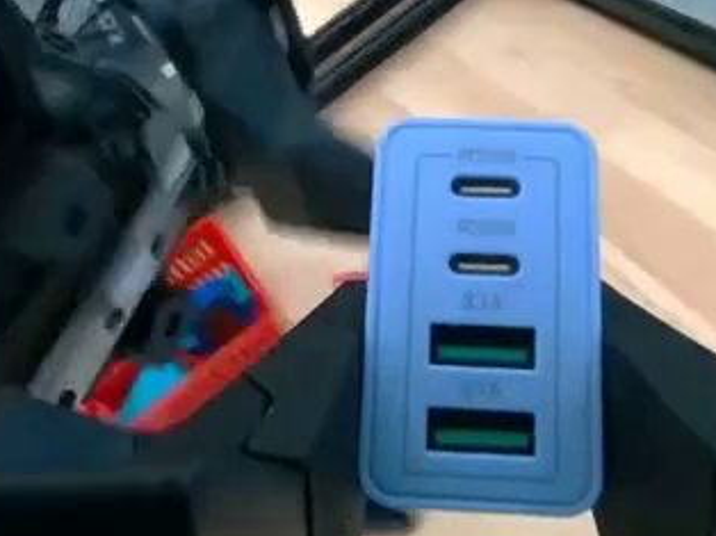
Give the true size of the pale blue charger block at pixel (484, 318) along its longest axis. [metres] Probably 0.045 m.
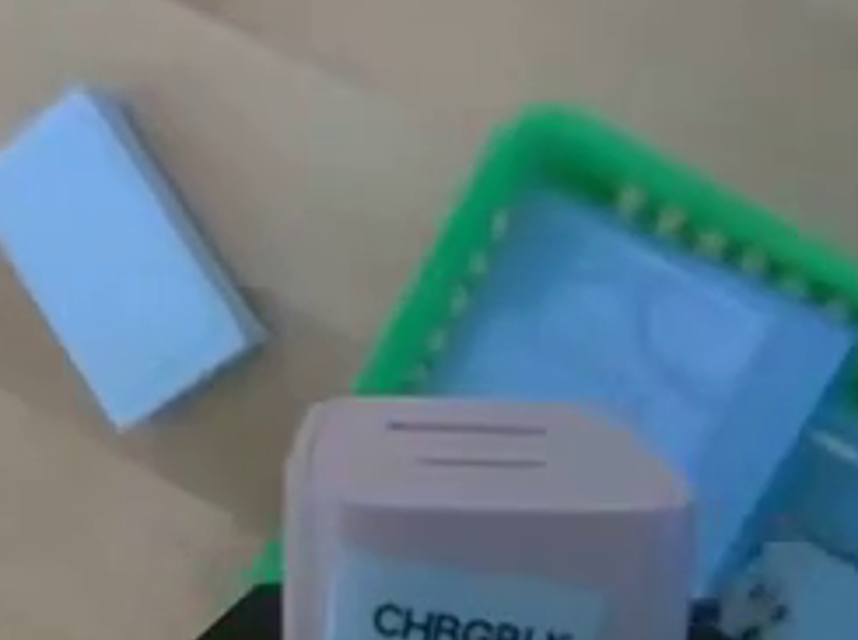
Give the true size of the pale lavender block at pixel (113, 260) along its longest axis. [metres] Probably 0.064 m.
